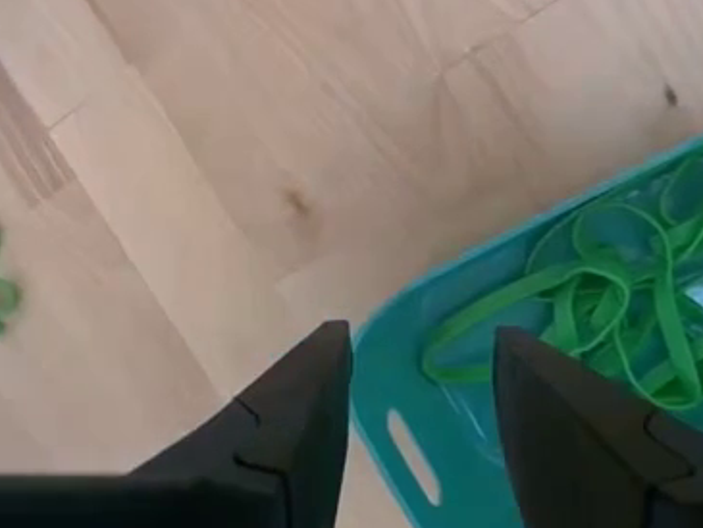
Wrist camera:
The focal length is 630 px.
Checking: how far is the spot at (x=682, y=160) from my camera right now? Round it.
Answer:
7 inches
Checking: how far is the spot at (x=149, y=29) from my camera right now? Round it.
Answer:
9 inches
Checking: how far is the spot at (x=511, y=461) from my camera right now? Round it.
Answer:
4 inches
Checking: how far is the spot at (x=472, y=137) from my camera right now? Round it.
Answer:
8 inches
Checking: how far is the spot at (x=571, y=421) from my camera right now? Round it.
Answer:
3 inches
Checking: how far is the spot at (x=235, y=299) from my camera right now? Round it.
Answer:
10 inches
